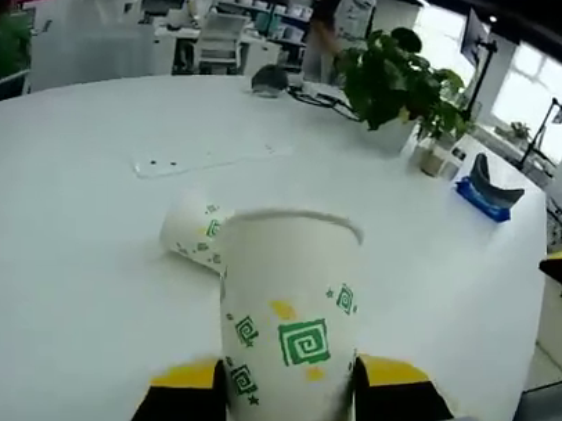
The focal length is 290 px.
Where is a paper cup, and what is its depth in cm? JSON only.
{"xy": [288, 285], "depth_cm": 9.3}
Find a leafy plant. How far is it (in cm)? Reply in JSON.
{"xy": [389, 83], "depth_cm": 58.2}
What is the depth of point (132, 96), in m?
0.64
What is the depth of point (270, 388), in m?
0.08
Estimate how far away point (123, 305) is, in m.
0.24
